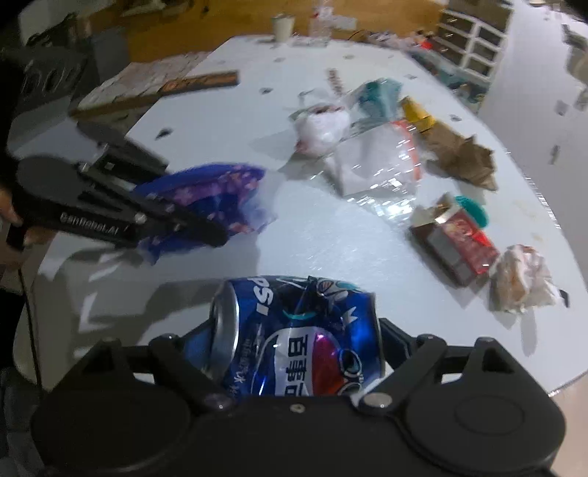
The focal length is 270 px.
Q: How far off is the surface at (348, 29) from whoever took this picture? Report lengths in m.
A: Estimated at 1.17 metres.
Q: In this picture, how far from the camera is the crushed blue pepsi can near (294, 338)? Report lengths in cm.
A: 11 centimetres, roughly.
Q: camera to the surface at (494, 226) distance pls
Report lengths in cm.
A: About 28 centimetres.
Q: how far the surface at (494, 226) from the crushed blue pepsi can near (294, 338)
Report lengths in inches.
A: approx 12 inches
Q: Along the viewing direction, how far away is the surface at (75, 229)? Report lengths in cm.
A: The depth is 11 centimetres.
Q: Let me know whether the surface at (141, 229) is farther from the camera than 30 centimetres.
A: no
